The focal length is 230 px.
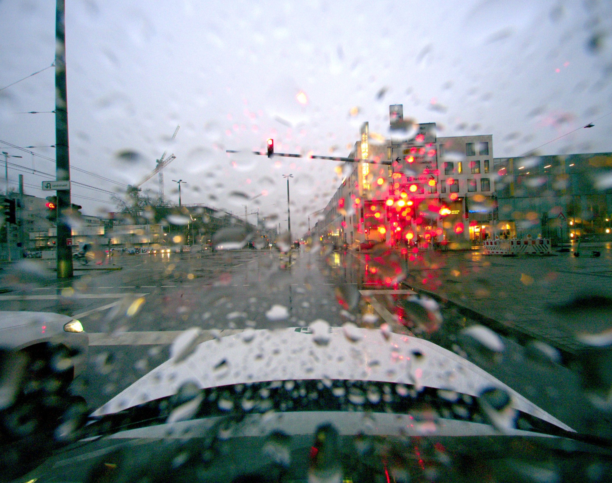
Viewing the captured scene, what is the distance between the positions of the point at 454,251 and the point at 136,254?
7571 centimetres

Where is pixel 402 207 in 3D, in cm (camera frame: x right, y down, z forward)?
(1952, -674, 4821)

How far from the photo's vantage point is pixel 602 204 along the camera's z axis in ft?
168

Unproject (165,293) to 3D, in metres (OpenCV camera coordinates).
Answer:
(-4.31, 1.56, 6.83)

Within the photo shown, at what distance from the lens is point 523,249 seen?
14.9 meters

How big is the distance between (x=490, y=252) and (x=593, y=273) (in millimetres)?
9940

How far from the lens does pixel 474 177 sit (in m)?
9.74

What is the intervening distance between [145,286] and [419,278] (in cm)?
981

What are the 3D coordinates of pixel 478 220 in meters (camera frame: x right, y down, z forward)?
(34.74, -4.07, 47.43)

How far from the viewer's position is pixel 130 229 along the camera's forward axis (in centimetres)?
6639

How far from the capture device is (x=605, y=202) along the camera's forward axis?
1996 inches

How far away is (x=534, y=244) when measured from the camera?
580 inches

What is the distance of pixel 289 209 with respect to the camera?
4607 cm

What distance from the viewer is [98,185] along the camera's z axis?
35.5 ft

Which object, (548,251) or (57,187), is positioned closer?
(57,187)

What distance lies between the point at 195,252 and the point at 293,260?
30532mm

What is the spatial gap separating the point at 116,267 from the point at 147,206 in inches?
2981

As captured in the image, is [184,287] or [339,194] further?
[339,194]

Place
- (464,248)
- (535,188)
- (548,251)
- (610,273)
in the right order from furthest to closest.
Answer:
1. (535,188)
2. (464,248)
3. (548,251)
4. (610,273)

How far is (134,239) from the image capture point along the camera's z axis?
6645cm

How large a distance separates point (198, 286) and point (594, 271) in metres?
13.8

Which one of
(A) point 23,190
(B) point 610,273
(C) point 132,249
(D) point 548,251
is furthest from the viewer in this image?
(C) point 132,249

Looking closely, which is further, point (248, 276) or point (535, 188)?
point (535, 188)
